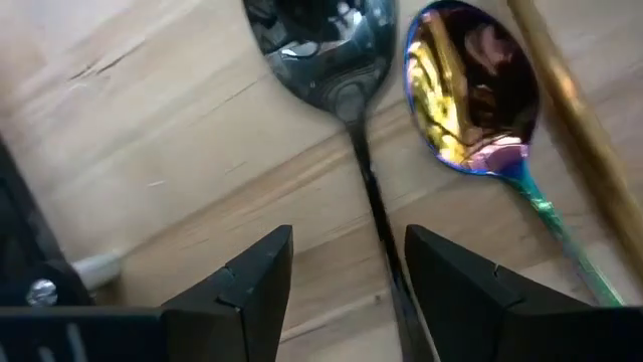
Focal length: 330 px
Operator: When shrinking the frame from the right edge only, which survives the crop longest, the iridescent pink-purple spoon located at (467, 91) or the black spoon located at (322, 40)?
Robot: the black spoon
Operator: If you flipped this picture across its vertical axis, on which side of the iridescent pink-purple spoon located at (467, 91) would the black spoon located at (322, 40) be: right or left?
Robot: right
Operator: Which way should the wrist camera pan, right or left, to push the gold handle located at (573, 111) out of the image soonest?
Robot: left
